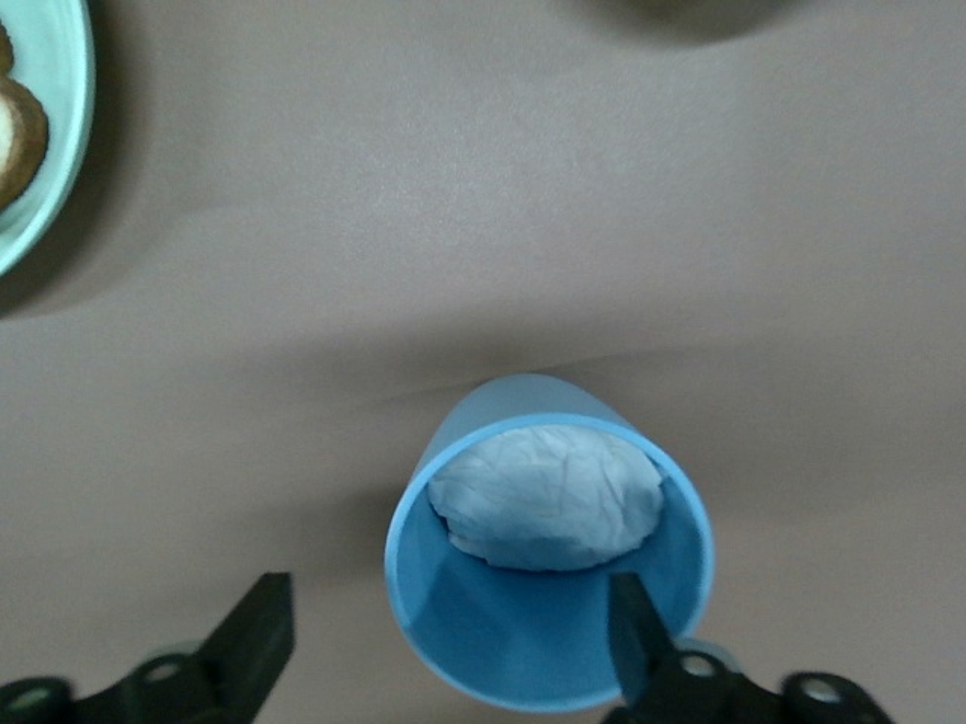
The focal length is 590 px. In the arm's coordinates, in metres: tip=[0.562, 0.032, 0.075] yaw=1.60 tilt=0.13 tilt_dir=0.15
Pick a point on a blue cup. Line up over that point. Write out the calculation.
Blue cup: pixel (515, 637)
Going straight down, the gripper lands at: (452, 568)
Offset right in the picture ~ 0.019 m
Offset up in the picture ~ -0.017 m
Picture right, in the arm's axes = (cos(yaw), sin(yaw)) = (cos(1.60), sin(1.60)) = (-0.029, 1.000)
Picture up, in the arm's axes = (-sin(yaw), cos(yaw)) = (-1.000, -0.029)
Move = offset right * picture right + offset up * picture up = 0.019 * (-0.029, 1.000) + (-0.017) * (-1.000, -0.029) = (0.016, 0.019) m
Target = tip + move = (0.562, 0.032) + (0.016, 0.019) = (0.578, 0.051) m
Distance to move = sqrt(0.016**2 + 0.019**2) = 0.025 m
Lined up before the move (within 0.02 m)? 0.025 >= 0.02, so no
